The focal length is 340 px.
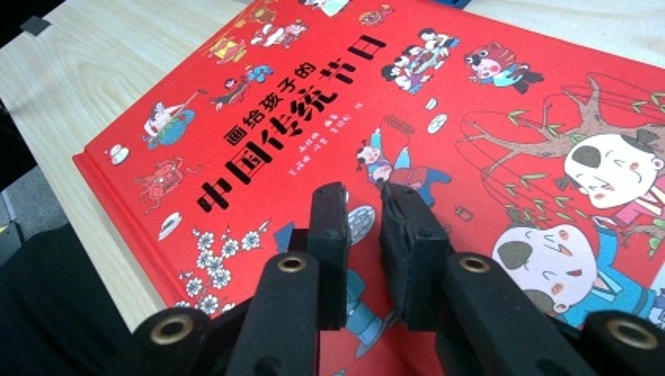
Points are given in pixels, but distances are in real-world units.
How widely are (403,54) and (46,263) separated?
31.6cm

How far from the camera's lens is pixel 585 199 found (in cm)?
10.2

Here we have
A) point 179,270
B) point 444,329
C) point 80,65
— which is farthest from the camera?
point 80,65

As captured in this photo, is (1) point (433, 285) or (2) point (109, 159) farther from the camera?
(2) point (109, 159)

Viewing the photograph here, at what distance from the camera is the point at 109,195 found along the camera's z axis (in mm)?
157

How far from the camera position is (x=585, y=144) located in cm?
11.0

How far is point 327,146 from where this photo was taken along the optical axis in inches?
5.40

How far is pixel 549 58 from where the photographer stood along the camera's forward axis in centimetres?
12.9

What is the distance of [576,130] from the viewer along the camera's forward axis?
0.113 m

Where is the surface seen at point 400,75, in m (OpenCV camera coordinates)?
(0.029, -0.047, 0.144)

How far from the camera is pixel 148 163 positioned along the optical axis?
16.0 centimetres

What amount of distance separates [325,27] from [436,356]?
0.155 metres

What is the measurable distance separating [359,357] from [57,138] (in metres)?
0.267

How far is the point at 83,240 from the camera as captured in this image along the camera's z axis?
0.186 m

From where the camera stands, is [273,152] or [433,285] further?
[273,152]

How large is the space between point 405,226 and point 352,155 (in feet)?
0.196

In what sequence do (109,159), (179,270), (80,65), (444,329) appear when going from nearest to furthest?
(444,329) < (179,270) < (109,159) < (80,65)

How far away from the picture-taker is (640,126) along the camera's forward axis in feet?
0.354

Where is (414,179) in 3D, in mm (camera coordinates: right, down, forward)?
(29, -3, 120)

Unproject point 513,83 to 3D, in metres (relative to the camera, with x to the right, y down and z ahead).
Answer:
(0.069, -0.039, 0.128)

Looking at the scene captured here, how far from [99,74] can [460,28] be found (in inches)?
10.84

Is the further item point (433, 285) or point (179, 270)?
point (179, 270)

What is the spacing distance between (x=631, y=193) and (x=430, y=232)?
7.3 cm
